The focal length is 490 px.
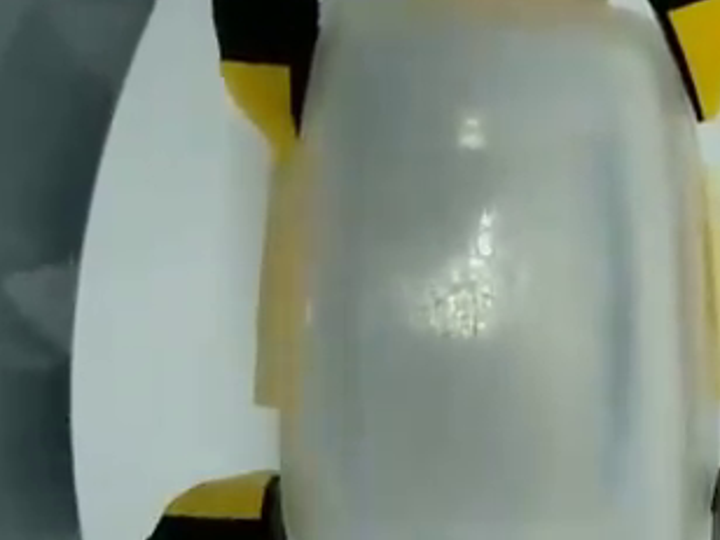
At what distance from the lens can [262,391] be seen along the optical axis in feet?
0.59

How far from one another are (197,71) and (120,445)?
0.17 m

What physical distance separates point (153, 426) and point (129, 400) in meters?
0.01

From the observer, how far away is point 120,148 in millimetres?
218

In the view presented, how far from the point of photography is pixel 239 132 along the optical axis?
20.8 centimetres

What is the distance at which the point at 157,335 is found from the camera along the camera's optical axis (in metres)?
0.20

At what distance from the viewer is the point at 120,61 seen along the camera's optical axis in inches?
9.46

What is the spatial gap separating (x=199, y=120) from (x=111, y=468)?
15.9 cm

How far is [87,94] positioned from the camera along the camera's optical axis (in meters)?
0.24

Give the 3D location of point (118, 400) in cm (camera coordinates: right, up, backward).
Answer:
(-10.9, -5.7, -19.5)

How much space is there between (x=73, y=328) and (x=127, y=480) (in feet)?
0.23

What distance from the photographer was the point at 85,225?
0.704 feet

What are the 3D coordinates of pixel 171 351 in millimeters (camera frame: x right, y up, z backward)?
(-79, -34, -195)

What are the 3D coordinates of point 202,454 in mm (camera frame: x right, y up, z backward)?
(-67, -73, -185)

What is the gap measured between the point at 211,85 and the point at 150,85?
37 millimetres

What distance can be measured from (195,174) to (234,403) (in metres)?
0.10

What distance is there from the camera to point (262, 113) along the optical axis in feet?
0.46

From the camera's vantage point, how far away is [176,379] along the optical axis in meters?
0.19
